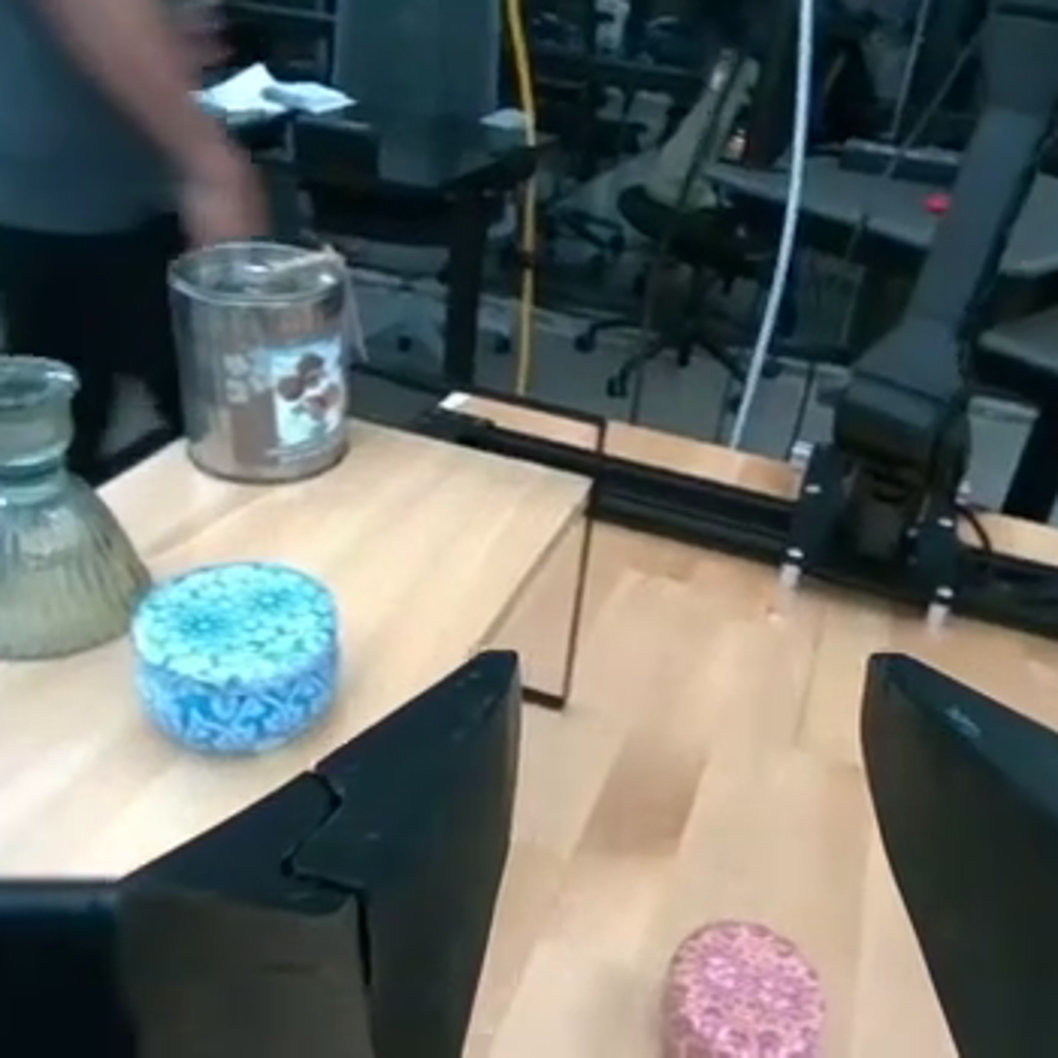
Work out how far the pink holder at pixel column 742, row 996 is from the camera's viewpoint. 0.379 m
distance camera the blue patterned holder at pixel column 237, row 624 0.306 m
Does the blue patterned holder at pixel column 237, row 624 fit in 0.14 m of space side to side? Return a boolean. True
